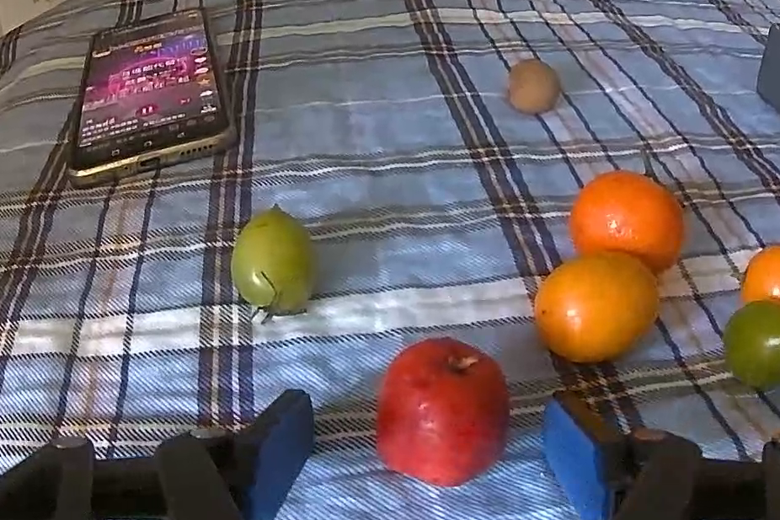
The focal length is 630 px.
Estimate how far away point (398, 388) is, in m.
0.14
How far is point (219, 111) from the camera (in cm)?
26.5
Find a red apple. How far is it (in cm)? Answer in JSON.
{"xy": [440, 412], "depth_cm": 13.7}
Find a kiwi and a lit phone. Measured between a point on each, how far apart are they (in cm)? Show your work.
Kiwi: at (532, 86), depth ≈ 27.2 cm
Lit phone: at (149, 94), depth ≈ 27.9 cm
Difference across the image ≈ 18.2 cm
Depth difference = 27.9 − 27.2 = 0.7 cm
Straight-line distance = √(difference across the image² + depth difference²) = √(18.2² + 0.7²) = 18.2 cm
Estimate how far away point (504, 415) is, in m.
0.14
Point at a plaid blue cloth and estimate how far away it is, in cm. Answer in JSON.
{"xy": [391, 167], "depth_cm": 24.9}
